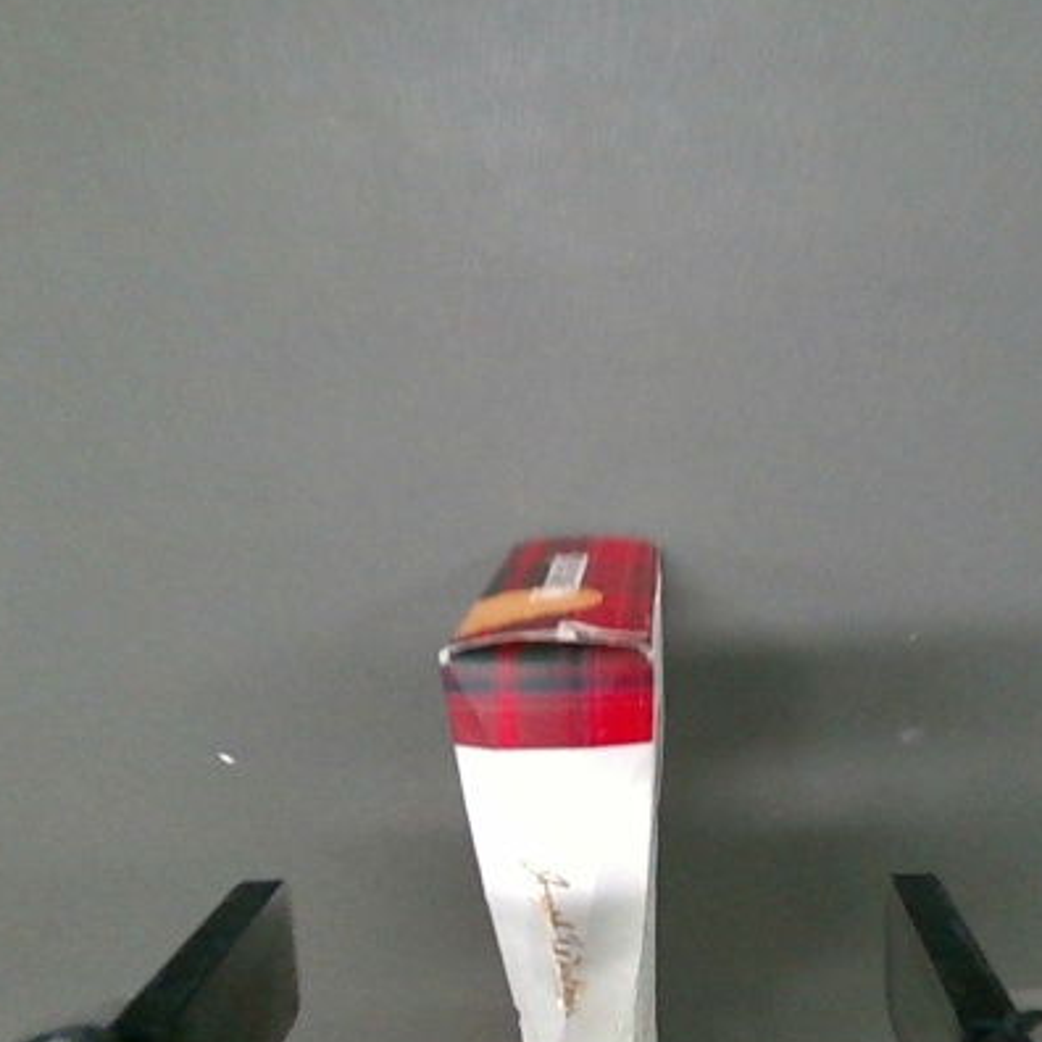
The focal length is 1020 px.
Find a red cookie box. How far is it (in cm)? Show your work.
Location: (567, 822)
Endpoints: (477, 857), (656, 857)
Size in pixels = 656 - 477 = 179 px
True size: about 3.7 cm
Depth = focal length * true size / size in pixels = 1020 * 3.7 / 179 = 21.1 cm
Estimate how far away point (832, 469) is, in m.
0.287
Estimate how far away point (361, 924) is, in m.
0.323
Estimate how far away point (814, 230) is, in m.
0.274
